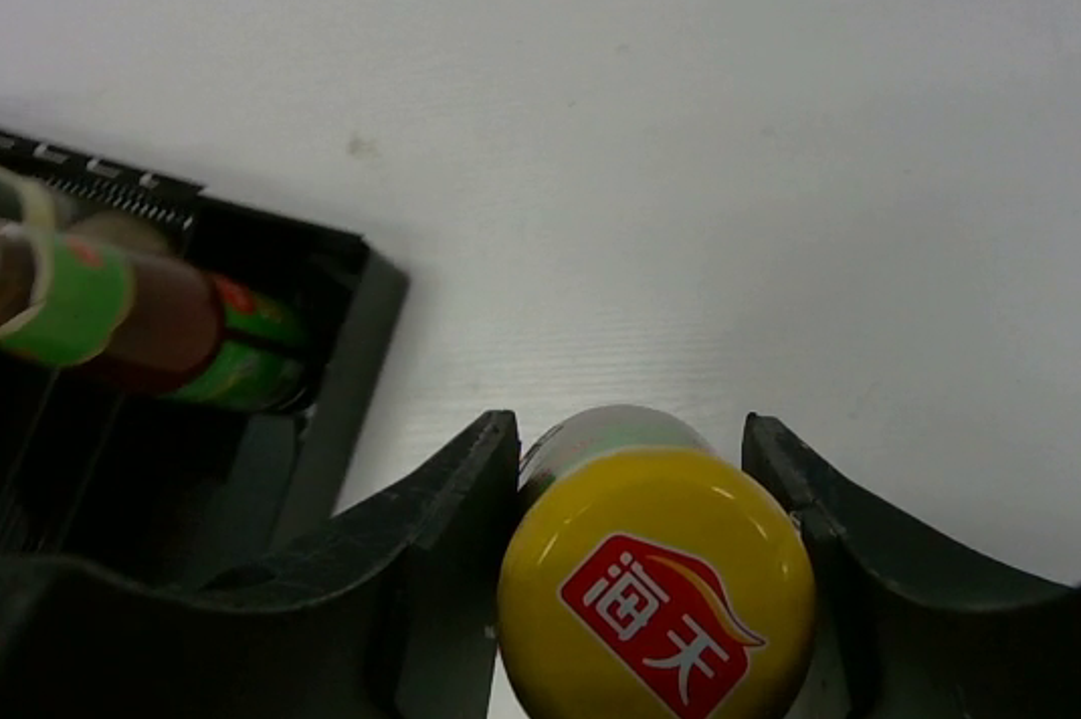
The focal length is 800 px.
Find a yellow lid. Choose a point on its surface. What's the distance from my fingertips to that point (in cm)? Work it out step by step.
Where the fingertips would meet: at (629, 431), depth ≈ 14.9 cm
Yellow lid: at (657, 590), depth ≈ 7.7 cm
Ahead = object depth − fingertip depth = 7.7 − 14.9 = -7.2 cm
Right of the fingertips ≈ 0.3 cm
Down from the fingertips ≈ 0.6 cm
Straight-line distance = √(ahead² + right² + down²) = √((-7.2)² + 0.3² + 0.6²) = 7.2 cm
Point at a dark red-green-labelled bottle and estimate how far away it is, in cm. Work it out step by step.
Location: (162, 328)
Edge pixels: (127, 391), (159, 255)
Apparent size = √((159 − 127)² + (391 − 255)²) = 140 px
Actual size ≈ 4.9 cm
Depth = focal length × actual size ÷ apparent size = 800 × 4.9 ÷ 140 = 28.0 cm
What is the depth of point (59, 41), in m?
0.417
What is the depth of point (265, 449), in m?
0.366
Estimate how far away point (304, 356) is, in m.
0.346
